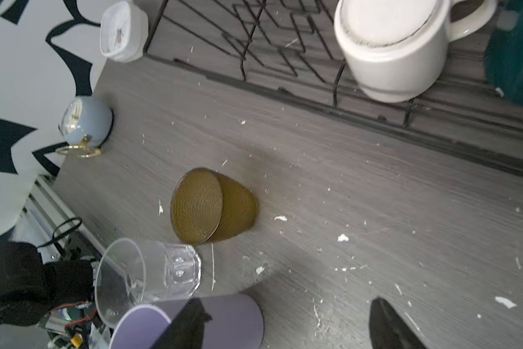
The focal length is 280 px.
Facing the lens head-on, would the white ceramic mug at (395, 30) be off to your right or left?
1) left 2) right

1

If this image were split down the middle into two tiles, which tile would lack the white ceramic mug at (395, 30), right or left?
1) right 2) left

2

